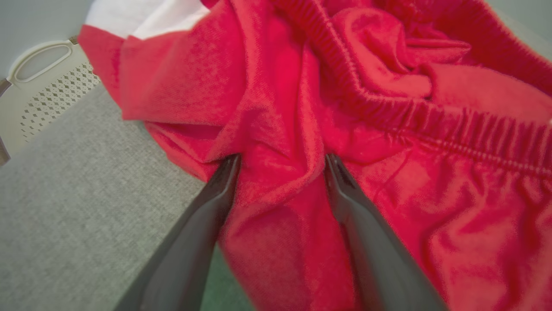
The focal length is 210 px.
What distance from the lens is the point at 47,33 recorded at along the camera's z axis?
1.119 feet

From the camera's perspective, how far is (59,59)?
1.228ft
